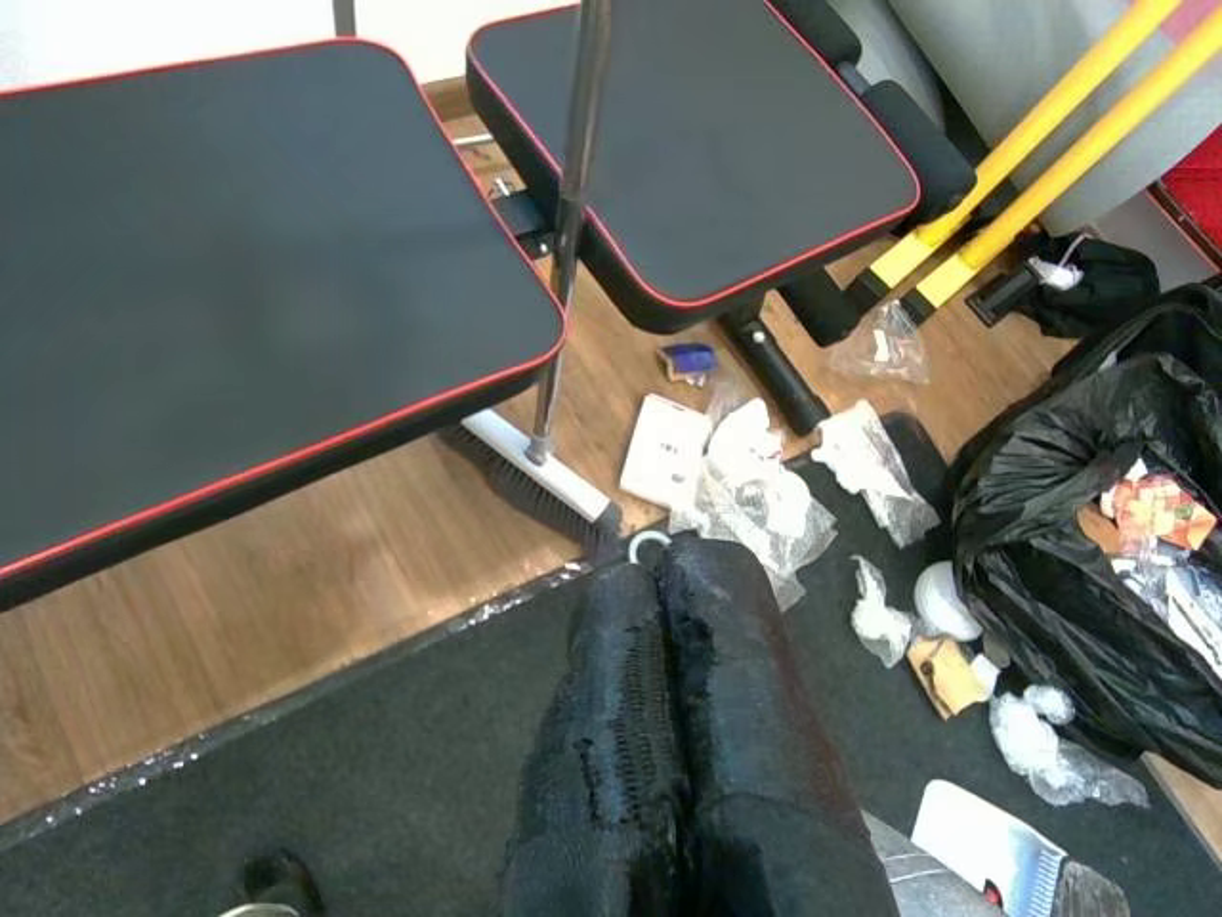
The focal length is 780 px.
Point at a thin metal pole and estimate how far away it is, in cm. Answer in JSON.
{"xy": [575, 211], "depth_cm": 45.7}
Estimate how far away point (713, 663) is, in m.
0.071
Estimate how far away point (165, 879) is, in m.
0.640
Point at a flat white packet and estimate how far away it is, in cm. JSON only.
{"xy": [669, 442], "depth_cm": 94.5}
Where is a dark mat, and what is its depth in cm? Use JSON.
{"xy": [289, 805], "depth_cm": 69.2}
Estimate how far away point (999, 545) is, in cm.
90.7
